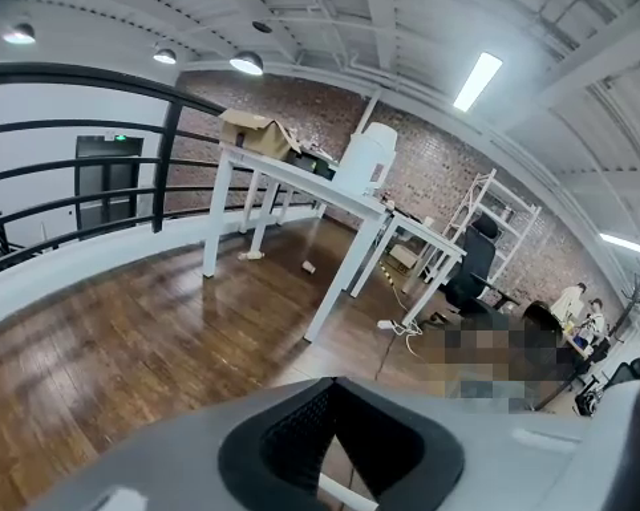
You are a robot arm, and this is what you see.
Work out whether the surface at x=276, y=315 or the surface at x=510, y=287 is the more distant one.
The surface at x=510, y=287
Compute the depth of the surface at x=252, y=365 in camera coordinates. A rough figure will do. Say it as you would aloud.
Seventy-six centimetres
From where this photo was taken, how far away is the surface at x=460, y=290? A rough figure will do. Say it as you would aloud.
One hundred forty-three centimetres
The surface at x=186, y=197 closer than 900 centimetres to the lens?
Yes
